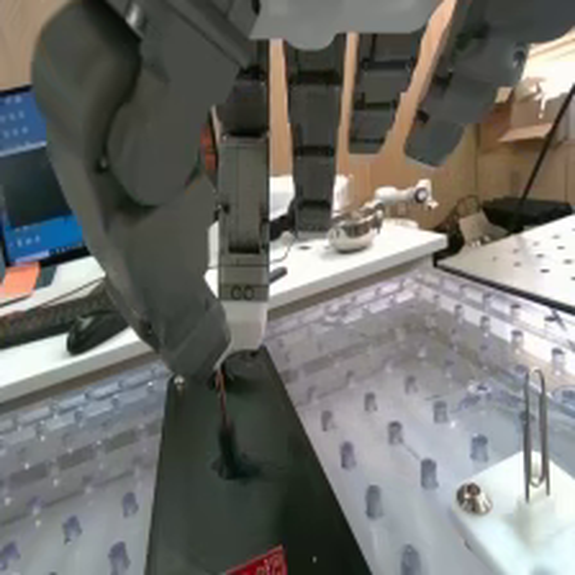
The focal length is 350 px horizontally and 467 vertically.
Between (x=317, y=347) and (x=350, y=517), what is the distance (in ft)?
0.411

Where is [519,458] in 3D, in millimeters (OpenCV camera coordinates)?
(82, 47, 126)

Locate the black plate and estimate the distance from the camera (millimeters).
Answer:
[245, 514], 129 millimeters

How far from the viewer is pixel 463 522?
0.111 metres

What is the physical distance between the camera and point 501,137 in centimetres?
264.5

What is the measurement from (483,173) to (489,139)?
0.672 feet

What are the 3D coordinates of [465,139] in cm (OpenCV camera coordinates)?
(147.3, -93.1, 294.9)

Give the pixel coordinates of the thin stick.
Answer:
(224, 401)

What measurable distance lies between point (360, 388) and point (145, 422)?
0.437 feet

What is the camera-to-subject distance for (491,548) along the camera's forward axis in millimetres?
102

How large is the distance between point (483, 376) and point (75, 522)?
0.206 m

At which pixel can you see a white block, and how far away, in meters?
[519, 514], 0.106 meters

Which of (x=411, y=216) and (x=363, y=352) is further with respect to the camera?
(x=411, y=216)

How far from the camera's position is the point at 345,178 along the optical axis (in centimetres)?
112.4

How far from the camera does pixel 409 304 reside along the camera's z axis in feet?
0.930

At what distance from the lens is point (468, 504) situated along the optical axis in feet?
0.373

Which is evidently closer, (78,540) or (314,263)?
(78,540)

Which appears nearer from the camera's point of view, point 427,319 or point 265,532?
point 265,532

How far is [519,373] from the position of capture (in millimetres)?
180

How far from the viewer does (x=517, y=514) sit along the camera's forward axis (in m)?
0.106
